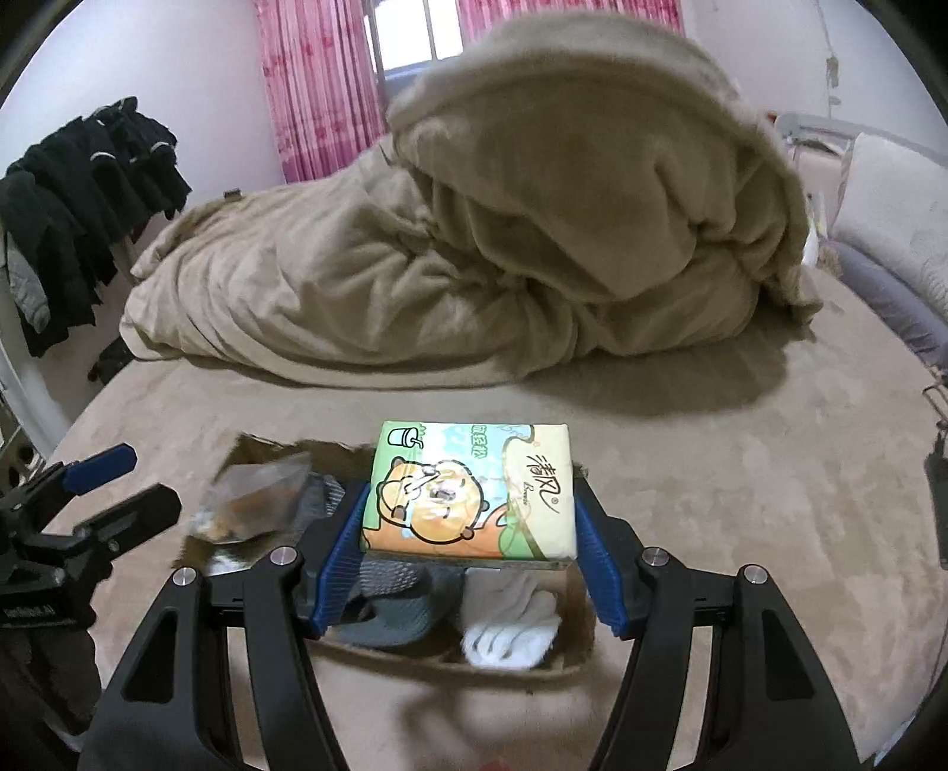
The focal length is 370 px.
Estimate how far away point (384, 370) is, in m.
0.40
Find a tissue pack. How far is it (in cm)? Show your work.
Pixel: (471, 493)
Endpoints: (370, 491), (573, 496)
Size in the image = sqrt((573 - 370)^2 + (496 - 491)^2) = 203 px
True size ≈ 6.0 cm
Depth = focal length * true size / size in the image = 370 * 6.0 / 203 = 10.9 cm
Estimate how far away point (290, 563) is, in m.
0.07
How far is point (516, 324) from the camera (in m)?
0.37
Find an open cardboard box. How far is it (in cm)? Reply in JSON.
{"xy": [584, 641], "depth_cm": 12.9}
